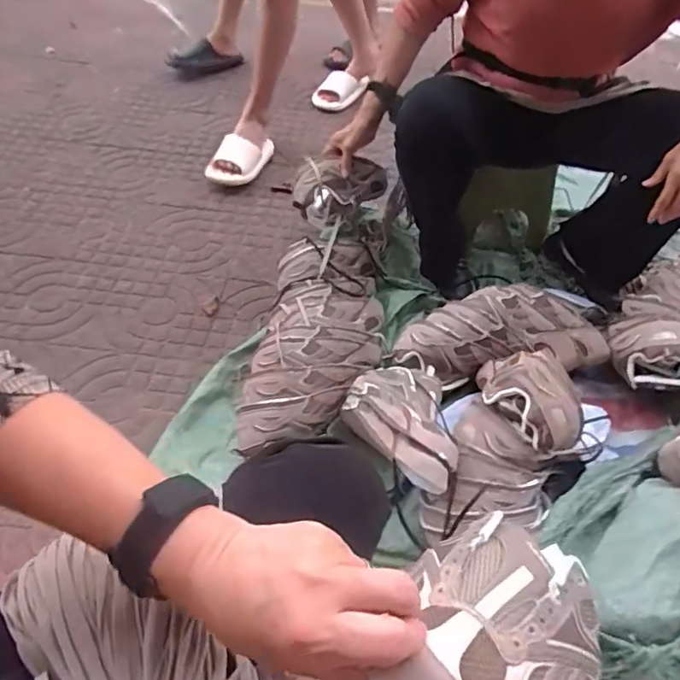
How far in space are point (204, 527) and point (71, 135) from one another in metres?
1.766

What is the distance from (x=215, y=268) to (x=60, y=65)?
134.1 cm

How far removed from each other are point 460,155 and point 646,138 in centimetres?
46.2

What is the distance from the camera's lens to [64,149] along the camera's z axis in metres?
1.637

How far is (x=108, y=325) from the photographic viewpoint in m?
1.178

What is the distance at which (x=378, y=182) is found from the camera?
1.295m

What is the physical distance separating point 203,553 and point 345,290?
2.735 ft

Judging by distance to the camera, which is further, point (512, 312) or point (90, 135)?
point (90, 135)

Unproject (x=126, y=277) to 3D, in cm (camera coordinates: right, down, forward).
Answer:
(-49.7, -14.6, 126.8)

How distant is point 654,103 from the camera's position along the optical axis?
1144mm

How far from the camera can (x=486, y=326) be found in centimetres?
101.5

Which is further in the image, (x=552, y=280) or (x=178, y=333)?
(x=552, y=280)

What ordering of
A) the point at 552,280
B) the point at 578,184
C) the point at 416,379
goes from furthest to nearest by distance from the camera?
the point at 578,184 > the point at 552,280 > the point at 416,379

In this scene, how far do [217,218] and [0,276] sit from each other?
52.8 cm

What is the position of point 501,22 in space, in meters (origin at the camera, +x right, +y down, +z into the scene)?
(0.304, -0.596, 1.025)

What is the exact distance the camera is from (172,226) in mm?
1420

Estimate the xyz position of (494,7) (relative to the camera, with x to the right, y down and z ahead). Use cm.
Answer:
(28.3, -61.0, 100.1)

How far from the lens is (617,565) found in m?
0.714

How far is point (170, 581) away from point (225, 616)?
3.8cm

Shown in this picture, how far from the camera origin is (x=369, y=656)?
24.8cm

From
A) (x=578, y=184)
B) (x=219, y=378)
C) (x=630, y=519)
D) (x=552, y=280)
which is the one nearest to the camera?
(x=630, y=519)

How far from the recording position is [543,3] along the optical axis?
987 mm

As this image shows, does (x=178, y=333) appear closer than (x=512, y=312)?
No
